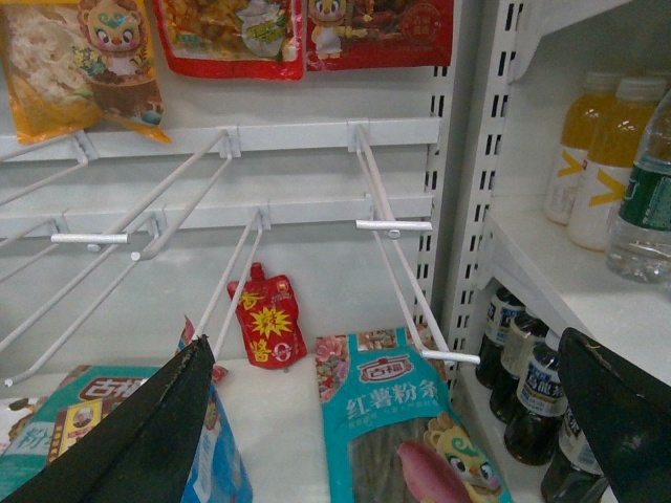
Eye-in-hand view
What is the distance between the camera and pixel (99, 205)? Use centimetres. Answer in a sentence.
The camera is separated from pixel (99, 205) by 53.1cm.
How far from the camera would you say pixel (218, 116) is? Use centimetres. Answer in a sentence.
Pixel (218, 116) appears at a camera distance of 48.9cm.
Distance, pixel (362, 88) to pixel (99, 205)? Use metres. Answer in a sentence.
distance from pixel (362, 88) to pixel (99, 205) is roughly 0.358m
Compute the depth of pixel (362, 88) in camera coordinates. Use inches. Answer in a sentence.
The estimated depth of pixel (362, 88) from the camera is 19.5in.
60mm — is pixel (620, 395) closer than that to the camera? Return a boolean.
false
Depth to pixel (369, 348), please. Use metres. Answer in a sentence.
The distance between the lens and pixel (369, 348) is 0.656m.
